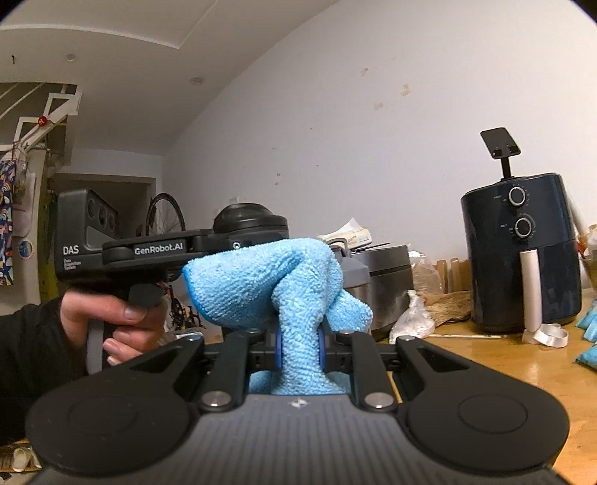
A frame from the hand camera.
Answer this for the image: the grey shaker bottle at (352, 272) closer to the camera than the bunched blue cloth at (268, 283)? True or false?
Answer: false
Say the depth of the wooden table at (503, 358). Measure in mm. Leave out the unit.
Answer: 312
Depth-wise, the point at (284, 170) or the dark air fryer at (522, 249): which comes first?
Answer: dark air fryer at (522, 249)
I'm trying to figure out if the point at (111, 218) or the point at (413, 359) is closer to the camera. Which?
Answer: point at (413, 359)
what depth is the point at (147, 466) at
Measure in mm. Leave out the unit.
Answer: 31
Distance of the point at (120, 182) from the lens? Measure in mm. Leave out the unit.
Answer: 2465
